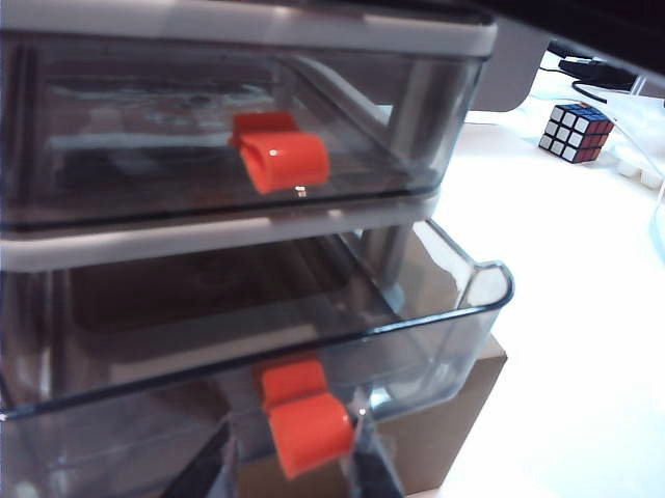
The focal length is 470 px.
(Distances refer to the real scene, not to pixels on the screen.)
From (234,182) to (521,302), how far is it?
0.992 ft

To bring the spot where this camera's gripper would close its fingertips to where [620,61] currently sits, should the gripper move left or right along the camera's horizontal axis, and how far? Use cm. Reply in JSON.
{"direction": "right", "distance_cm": 5.5}

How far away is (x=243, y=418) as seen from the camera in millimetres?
120

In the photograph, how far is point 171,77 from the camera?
0.097 m

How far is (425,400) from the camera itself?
163mm

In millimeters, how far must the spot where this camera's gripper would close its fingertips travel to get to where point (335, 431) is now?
15

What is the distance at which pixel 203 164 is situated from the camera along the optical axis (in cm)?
11.0

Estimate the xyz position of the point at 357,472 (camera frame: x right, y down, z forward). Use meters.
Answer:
(0.003, 0.038, 0.080)

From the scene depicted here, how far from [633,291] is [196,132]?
41.1cm

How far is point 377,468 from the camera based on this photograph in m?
0.081

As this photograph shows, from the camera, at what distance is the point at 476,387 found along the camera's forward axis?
0.585 ft

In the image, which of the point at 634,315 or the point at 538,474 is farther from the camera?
the point at 634,315

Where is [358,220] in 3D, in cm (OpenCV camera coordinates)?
(0.5, -0.8, 12.9)

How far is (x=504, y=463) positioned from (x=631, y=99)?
0.511 meters

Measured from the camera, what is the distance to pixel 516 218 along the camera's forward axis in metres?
0.475

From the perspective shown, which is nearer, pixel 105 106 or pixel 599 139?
pixel 105 106

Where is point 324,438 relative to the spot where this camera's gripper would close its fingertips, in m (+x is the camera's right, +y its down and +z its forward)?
(0.006, 0.004, 0.011)

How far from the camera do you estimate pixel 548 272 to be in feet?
1.323

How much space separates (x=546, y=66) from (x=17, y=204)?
1.103 meters

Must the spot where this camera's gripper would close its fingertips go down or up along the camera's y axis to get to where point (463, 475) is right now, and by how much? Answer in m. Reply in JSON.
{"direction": "down", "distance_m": 0.074}

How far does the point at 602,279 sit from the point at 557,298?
6.4 centimetres

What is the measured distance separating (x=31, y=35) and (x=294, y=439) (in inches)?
3.70

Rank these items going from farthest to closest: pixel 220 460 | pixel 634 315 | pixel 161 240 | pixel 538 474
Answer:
pixel 634 315
pixel 538 474
pixel 161 240
pixel 220 460

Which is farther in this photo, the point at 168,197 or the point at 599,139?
the point at 599,139

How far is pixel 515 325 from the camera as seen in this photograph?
338 millimetres

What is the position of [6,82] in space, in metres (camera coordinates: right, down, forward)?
(-0.063, -0.032, 0.088)

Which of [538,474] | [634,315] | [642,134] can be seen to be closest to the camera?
[538,474]
